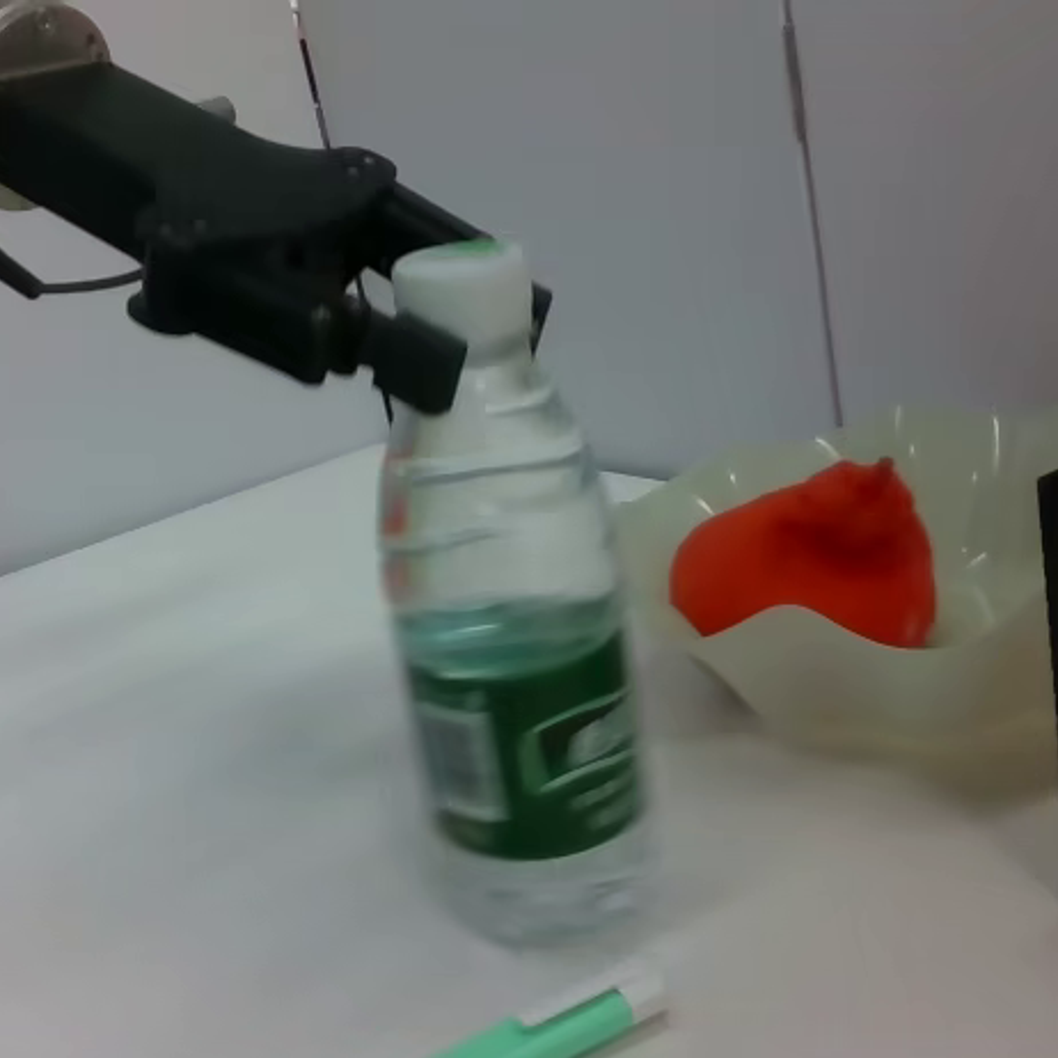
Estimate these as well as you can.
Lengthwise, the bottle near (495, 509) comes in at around 184 mm.
